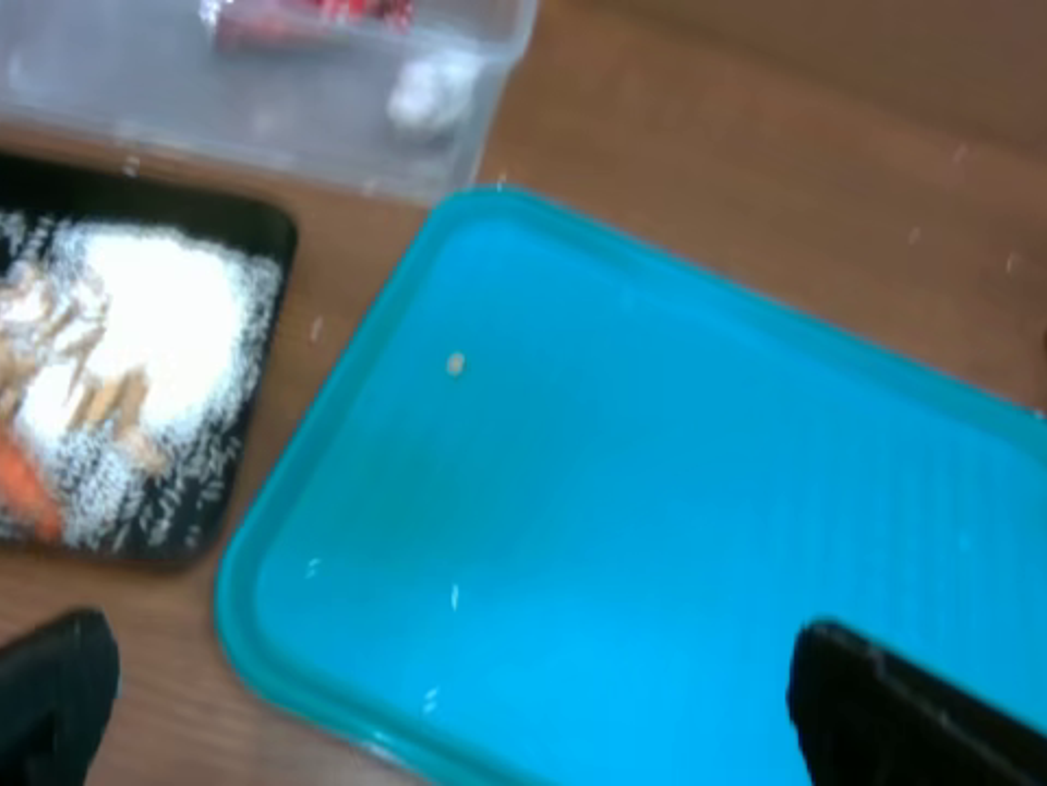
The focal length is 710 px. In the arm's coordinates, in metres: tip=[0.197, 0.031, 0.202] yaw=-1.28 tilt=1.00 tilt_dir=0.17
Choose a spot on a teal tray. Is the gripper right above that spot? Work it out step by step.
Teal tray: pixel (563, 522)
Where the gripper would land: (350, 754)
Error right in the picture ≈ 0.091 m
Error up in the picture ≈ 0.099 m
Picture right, in the arm's axes = (cos(yaw), sin(yaw)) = (cos(-1.28), sin(-1.28)) = (0.287, -0.958)
Picture up, in the arm's axes = (-sin(yaw), cos(yaw)) = (0.958, 0.287)
Move = error right × picture right + error up × picture up = 0.091 × (0.287, -0.958) + 0.099 × (0.958, 0.287) = (0.121, -0.059) m
Goal = tip + move = (0.197, 0.031) + (0.121, -0.059) = (0.318, -0.028) m
Distance to move = √(0.121² + (-0.059)²) = 0.135 m
Lined up (within 0.02 m)? 0.135 ≥ 0.02, so no
